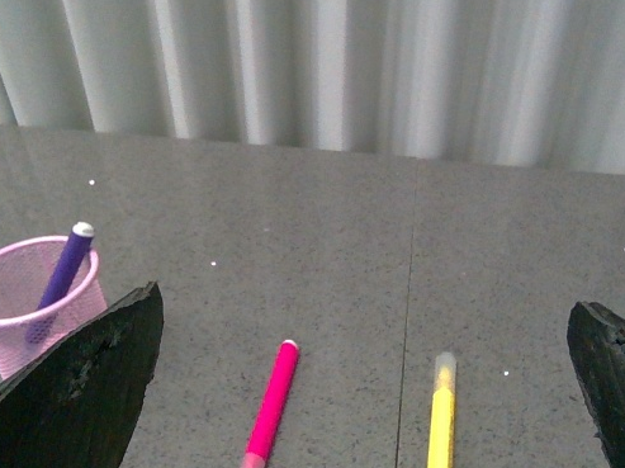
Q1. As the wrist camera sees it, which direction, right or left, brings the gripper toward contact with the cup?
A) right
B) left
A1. B) left

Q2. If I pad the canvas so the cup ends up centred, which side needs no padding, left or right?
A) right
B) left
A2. A) right

